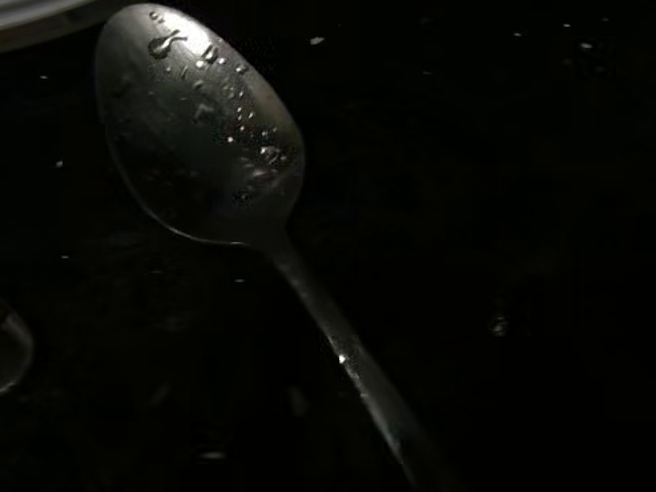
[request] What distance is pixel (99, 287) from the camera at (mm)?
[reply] approx. 131 mm
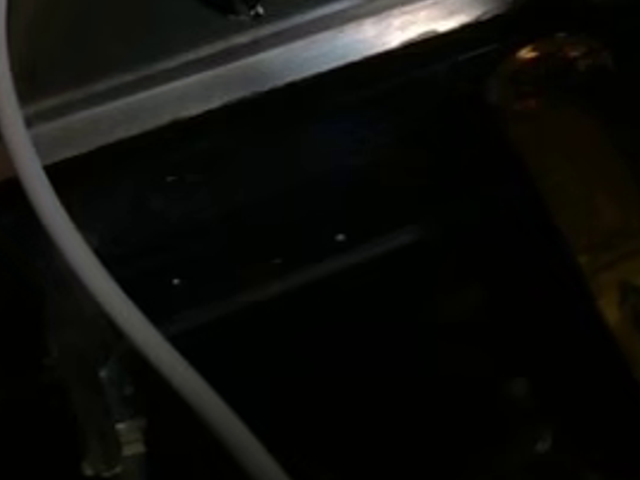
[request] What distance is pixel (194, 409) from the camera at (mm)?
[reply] approx. 383 mm
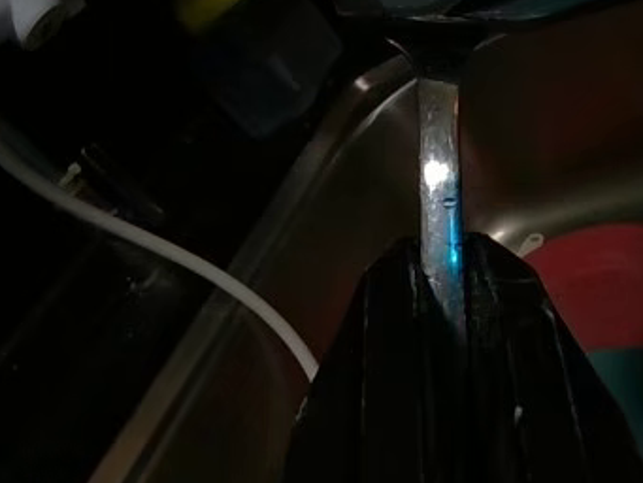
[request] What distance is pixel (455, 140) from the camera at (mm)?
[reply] approx. 104 mm
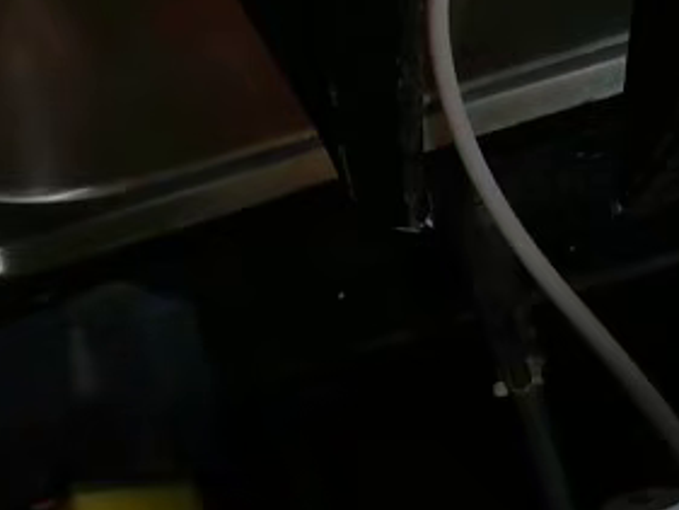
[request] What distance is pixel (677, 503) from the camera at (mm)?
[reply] approx. 317 mm
